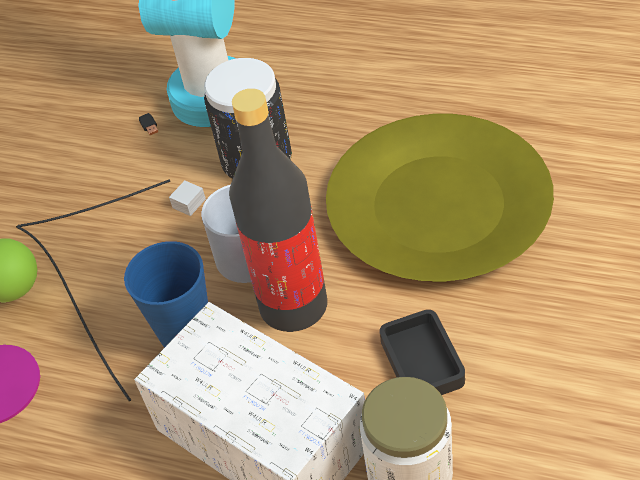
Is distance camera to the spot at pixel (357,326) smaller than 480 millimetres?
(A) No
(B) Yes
(A)

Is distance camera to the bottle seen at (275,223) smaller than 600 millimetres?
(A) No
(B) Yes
(A)

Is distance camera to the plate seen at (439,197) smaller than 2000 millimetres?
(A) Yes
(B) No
(A)

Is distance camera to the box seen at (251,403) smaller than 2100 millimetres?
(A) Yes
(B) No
(A)

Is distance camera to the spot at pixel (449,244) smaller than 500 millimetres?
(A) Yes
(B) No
(B)

